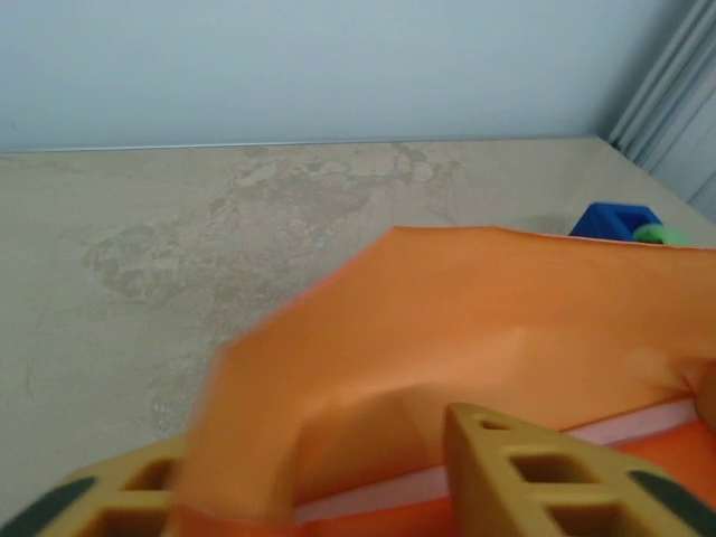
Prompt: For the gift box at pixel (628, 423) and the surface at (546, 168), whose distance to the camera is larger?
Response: Looks like the surface at (546, 168).

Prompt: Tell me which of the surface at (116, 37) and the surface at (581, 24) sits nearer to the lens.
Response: It looks like the surface at (116, 37) is nearer.

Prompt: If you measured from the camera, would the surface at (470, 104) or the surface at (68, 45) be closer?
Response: The surface at (68, 45), I think.

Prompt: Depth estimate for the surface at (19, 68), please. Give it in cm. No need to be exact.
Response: The camera is 40 cm from the surface at (19, 68).

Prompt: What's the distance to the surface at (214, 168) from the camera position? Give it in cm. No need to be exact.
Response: 42 cm from the camera.

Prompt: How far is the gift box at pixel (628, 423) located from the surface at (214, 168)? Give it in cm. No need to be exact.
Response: 39 cm

